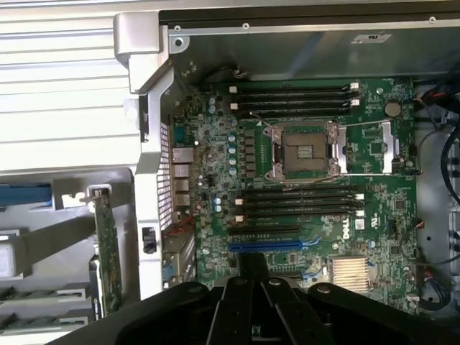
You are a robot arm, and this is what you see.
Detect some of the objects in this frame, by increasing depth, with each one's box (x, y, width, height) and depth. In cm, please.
- blue expansion slot: [0, 184, 52, 23], 27.6 cm
- black cable: [198, 64, 50, 20], 32.0 cm
- green circuit board: [93, 188, 29, 128], 32.1 cm
- black cable: [441, 117, 19, 88], 33.3 cm
- black memory slot: [236, 85, 114, 12], 35.1 cm
- blue expansion slot: [229, 238, 92, 14], 35.1 cm
- black memory slot: [244, 190, 106, 13], 35.4 cm
- black memory slot: [239, 198, 121, 12], 35.4 cm
- black memory slot: [227, 225, 73, 11], 35.4 cm
- silver heatsink: [332, 257, 37, 36], 35.4 cm
- black memory slot: [241, 185, 115, 10], 35.4 cm
- black memory slot: [238, 98, 112, 14], 35.4 cm
- black memory slot: [236, 106, 115, 13], 35.5 cm
- black memory slot: [245, 208, 111, 11], 35.5 cm
- green motherboard: [170, 78, 248, 235], 35.6 cm
- green circuit board: [171, 78, 247, 235], 35.6 cm
- black cable: [419, 277, 32, 34], 35.6 cm

